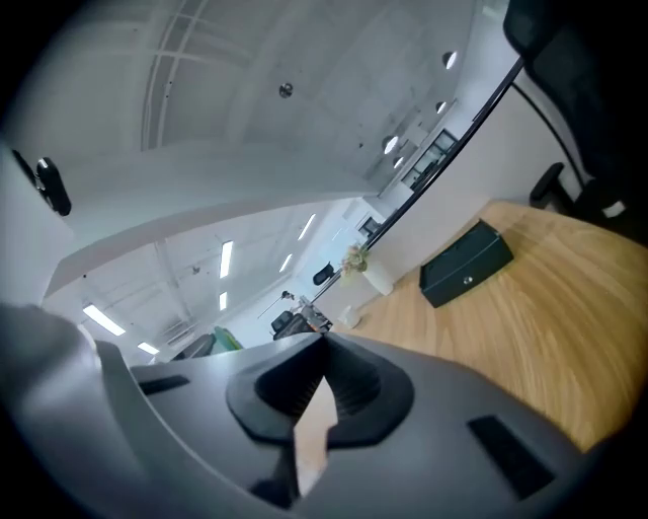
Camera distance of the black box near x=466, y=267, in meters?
About 0.280 m

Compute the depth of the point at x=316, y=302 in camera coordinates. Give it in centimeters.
About 116.0 cm

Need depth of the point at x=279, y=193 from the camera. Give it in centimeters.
About 180.6 cm

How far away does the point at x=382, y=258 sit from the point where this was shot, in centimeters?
About 77.3 cm

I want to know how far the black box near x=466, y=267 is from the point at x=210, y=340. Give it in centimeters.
About 54.3 cm

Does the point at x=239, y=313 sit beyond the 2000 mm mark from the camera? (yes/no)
Yes

